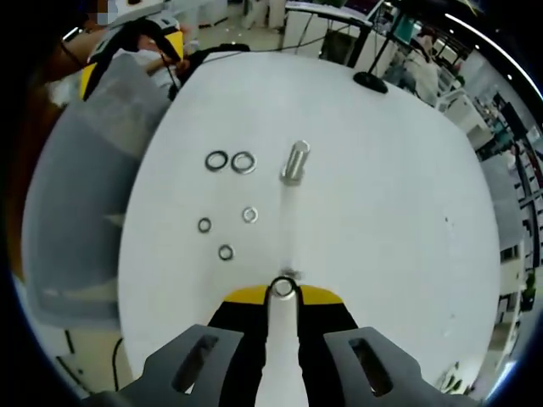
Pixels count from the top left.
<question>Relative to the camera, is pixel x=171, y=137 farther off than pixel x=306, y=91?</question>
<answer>No.</answer>
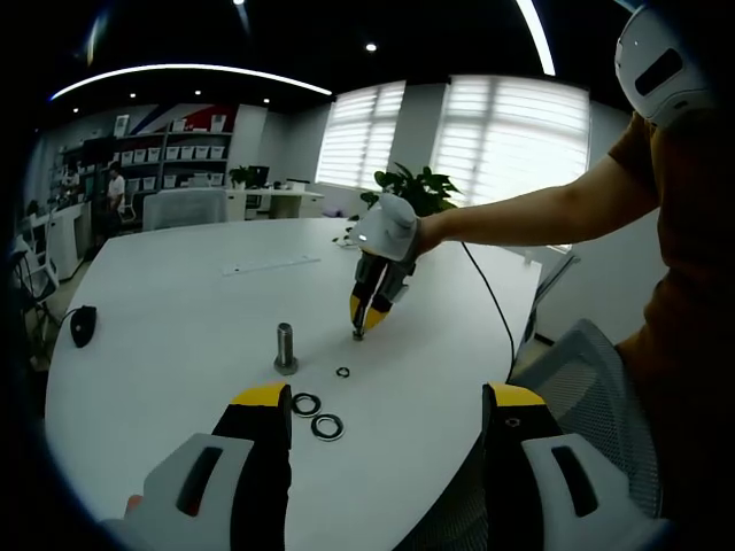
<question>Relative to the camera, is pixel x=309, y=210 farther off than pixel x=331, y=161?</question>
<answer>No.</answer>
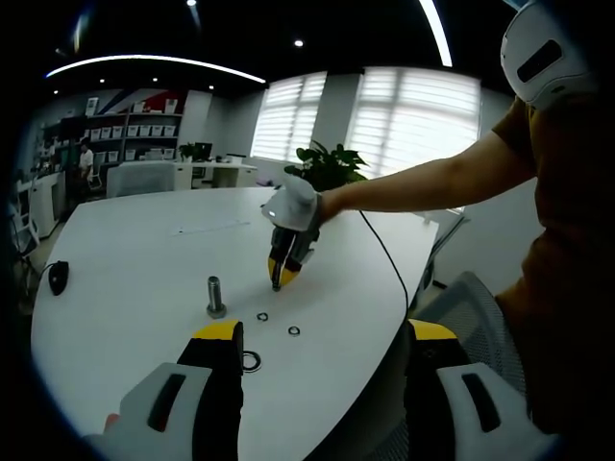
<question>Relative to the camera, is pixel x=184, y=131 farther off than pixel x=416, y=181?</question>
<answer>Yes.</answer>
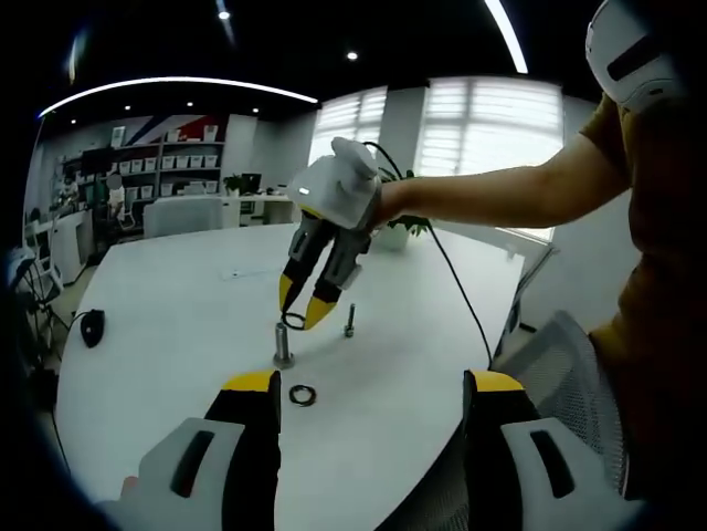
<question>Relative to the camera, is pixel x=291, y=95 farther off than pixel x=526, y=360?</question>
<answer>Yes.</answer>
